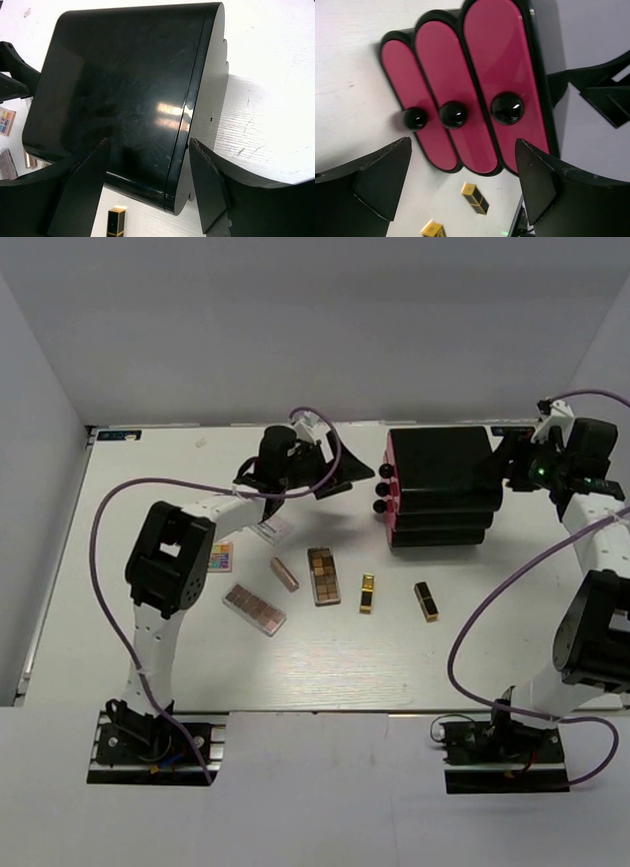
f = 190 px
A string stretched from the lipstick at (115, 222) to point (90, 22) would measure 309 millimetres.
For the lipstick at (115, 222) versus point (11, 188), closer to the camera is point (11, 188).
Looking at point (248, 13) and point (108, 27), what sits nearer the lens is point (108, 27).
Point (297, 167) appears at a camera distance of 268 millimetres.
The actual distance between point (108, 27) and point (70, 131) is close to 113 millimetres.
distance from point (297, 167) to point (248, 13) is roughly 262 millimetres
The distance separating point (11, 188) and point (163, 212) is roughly 311 millimetres.
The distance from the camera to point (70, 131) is 190 millimetres.
